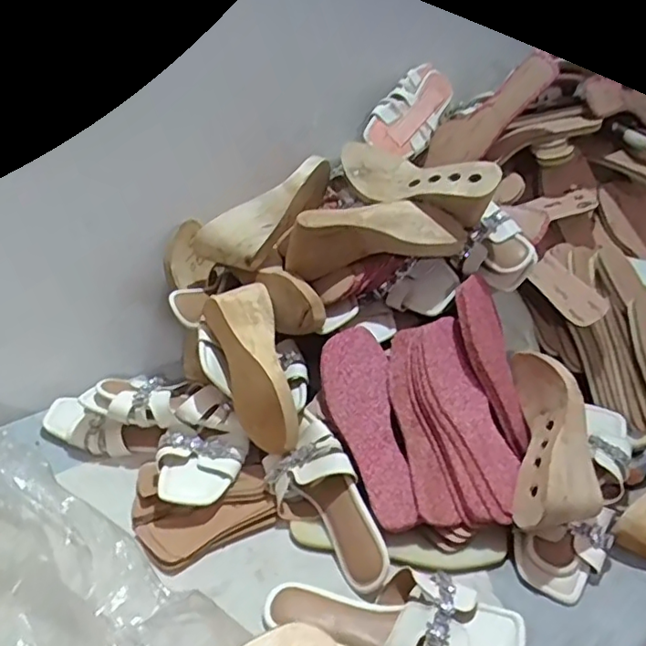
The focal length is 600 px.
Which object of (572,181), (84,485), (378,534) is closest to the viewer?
(378,534)

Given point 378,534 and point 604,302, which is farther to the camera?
point 604,302

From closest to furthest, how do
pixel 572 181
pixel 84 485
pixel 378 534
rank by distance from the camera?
pixel 378 534 → pixel 84 485 → pixel 572 181

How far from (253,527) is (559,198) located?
58.6 centimetres

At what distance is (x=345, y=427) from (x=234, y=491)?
15.2 cm

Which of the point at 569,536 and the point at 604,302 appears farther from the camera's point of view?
the point at 604,302

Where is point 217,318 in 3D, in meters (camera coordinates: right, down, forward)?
(-0.129, -0.005, 0.733)

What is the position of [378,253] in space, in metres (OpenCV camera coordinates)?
(0.069, -0.088, 0.754)

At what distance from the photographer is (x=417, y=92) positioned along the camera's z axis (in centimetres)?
86.5

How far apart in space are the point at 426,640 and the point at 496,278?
40.6 cm

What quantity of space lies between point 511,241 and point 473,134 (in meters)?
0.204

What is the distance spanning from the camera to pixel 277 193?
31.01 inches

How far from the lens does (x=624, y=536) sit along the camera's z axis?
0.656 metres

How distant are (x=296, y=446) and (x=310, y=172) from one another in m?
0.356

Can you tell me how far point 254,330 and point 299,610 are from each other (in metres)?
0.311

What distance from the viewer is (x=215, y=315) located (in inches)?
28.91

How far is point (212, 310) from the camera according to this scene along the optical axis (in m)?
0.737

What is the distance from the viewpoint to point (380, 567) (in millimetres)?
619

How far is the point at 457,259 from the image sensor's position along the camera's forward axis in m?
0.754

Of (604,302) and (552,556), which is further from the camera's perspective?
(604,302)

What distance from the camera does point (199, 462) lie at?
0.722 metres

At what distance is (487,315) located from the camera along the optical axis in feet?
2.471

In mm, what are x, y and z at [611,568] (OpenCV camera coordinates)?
(316, 269, 658)
